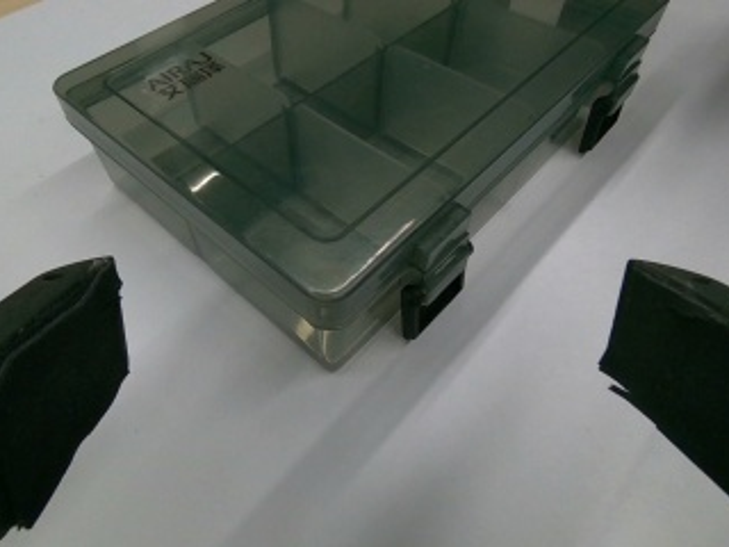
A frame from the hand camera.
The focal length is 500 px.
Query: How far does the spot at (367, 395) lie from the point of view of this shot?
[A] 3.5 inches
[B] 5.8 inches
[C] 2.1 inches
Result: B
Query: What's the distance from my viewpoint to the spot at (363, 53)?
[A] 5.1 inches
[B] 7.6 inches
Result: B
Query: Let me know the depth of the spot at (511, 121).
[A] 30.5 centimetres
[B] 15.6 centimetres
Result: B
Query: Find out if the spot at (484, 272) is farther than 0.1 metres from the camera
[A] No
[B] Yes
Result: B
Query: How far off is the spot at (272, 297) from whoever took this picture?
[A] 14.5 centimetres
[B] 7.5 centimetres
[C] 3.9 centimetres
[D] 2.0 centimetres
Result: A
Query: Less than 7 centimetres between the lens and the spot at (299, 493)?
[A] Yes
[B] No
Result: B
